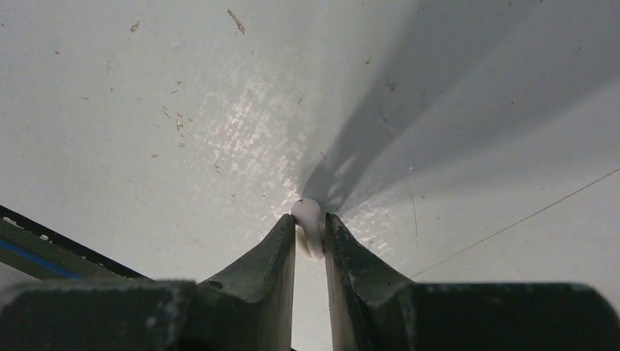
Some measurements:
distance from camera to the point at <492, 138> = 4.2 inches
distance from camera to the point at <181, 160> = 6.1 inches
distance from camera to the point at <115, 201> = 7.9 inches
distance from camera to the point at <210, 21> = 4.1 inches
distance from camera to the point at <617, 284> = 5.3 inches
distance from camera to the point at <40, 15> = 4.8 inches
